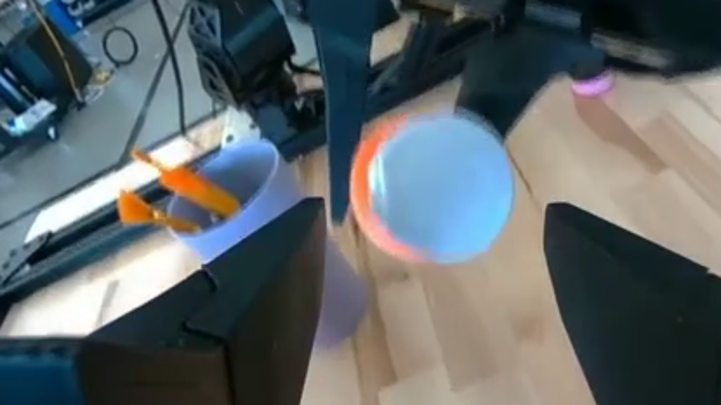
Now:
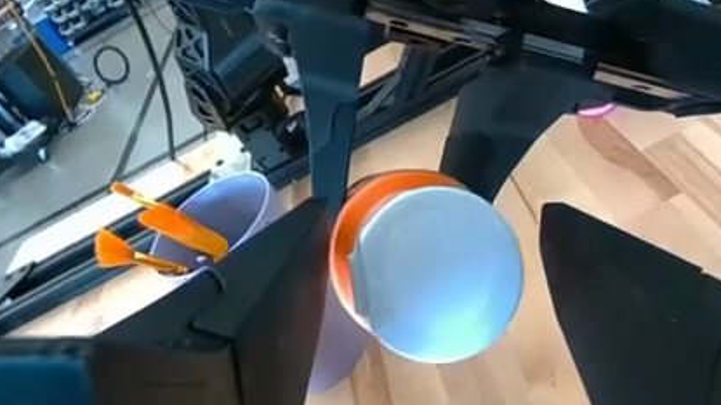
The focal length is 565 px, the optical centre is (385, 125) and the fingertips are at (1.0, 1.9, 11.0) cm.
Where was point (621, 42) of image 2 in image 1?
[613, 10]
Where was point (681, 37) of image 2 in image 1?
[666, 5]
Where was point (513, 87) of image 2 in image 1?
[516, 51]
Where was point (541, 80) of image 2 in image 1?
[542, 44]
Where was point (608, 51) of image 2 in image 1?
[602, 18]
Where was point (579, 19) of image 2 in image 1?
out of view
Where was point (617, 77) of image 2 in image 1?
[610, 39]
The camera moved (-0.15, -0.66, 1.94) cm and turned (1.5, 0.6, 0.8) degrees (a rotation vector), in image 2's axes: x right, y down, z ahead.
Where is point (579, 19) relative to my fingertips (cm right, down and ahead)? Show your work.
In image 1: out of view, so can't triangulate
Estimated depth ≈ 16.1 cm
Right of the camera = (x - centre x) × depth / focal length = (579 - 385) × 16.1 / 565 = 5.5 cm
Down from the camera = (y - centre y) × depth / focal length = (19 - 125) × 16.1 / 565 = -3.0 cm
Offset = (right, down, depth) - fingertips = (5.5, -3.0, 16.1) - (1.0, 1.9, 11.0) = (4.5, -4.9, 5.1) cm
Is that point where the fingertips would close? no
